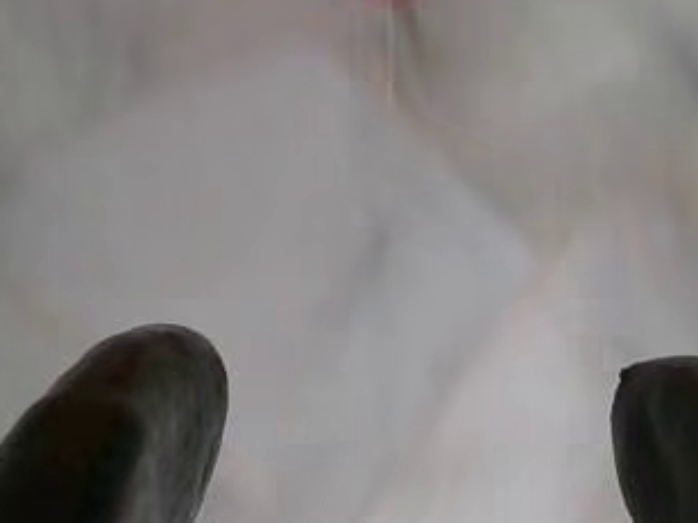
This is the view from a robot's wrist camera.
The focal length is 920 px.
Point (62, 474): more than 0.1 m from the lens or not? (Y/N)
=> N
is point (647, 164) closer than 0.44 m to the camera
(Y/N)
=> N
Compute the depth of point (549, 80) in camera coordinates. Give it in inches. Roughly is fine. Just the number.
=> 30
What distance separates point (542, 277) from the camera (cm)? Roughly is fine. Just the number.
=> 72
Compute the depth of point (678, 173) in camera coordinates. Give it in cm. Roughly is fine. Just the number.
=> 78
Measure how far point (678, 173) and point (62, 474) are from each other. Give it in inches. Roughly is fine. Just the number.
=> 31
